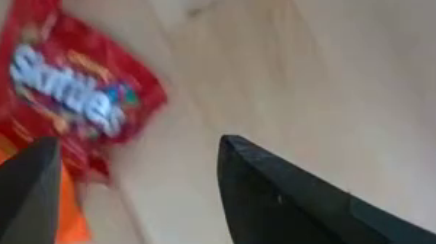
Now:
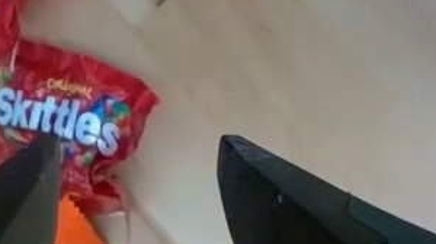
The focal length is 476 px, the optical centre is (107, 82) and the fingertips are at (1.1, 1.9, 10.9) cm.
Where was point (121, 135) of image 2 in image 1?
[126, 121]
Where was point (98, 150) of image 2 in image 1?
[102, 129]
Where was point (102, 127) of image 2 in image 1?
[110, 109]
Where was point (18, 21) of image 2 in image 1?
out of view
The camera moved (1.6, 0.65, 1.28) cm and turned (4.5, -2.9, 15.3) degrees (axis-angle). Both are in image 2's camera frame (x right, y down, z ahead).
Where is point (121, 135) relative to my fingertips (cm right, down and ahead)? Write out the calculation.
Same point in image 1: (126, 121)
Lens distortion: small
Without the rotation = (126, 121) rotated by (-4.5, 2.9, -15.3) degrees = (165, 149)
Parallax in x = 165 − 121 = 44 px
Pixels from centre = 165 − 107 = 58 px
Depth = (focal length × move right − pixels from centre × move ahead) ÷ parallax = (476 × 1.6 − 58 × 1.28) ÷ 44 = (761.6 − 74.24) ÷ 44 = 687.36 ÷ 44 = 15.6 cm
Right of the camera = (x − centre x) × depth ÷ focal length = (121 − 107) × 15.6 ÷ 476 = 0.5 cm
Down from the camera = (y − centre y) × depth ÷ focal length = (135 − 82) × 15.6 ÷ 476 = 1.7 cm
Offset = (right, down, depth) − fingertips = (0.5, 1.7, 15.6) − (1.1, 1.9, 10.9) = (-0.6, -0.2, 4.7) cm
Is that point where the fingertips would close? no
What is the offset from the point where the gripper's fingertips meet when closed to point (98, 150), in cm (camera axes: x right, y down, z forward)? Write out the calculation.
Same point in image 1: (102, 129)
Lens distortion: small
Without the rotation = (102, 129) rotated by (-4.5, 2.9, -15.3) degrees = (144, 163)
Parallax in x = 144 − 98 = 46 px
Pixels from centre = 144 − 107 = 37 px
Depth = (focal length × move right − pixels from centre × move ahead) ÷ parallax = (476 × 1.6 − 37 × 1.28) ÷ 46 = (761.6 − 47.36) ÷ 46 = 714.24 ÷ 46 = 15.5 cm
Right of the camera = (x − centre x) × depth ÷ focal length = (98 − 107) × 15.5 ÷ 476 = -0.3 cm
Down from the camera = (y − centre y) × depth ÷ focal length = (150 − 82) × 15.5 ÷ 476 = 2.2 cm
Offset = (right, down, depth) − fingertips = (-0.3, 2.2, 15.5) − (1.1, 1.9, 10.9) = (-1.4, 0.3, 4.6) cm
Is that point where the fingertips would close? no
